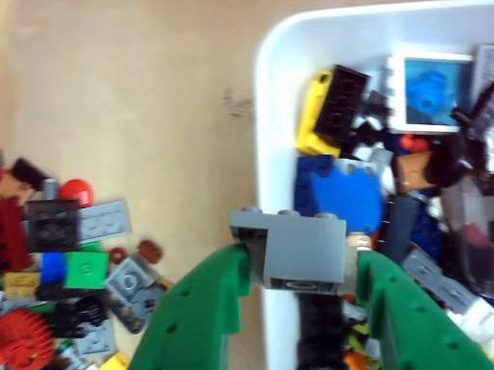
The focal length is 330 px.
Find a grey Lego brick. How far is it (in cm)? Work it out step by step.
Pixel: (104, 221)
Opposite edges: (79, 226), (128, 215)
Size in the image = sqrt((128 - 79)**2 + (226 - 215)**2) = 50 px
True size ~ 3.6 cm
Distance from the camera = focal length * true size / size in the image = 330 * 3.6 / 50 = 23.8 cm
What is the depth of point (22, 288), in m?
0.248
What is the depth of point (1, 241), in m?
0.246
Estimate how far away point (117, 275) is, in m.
0.247
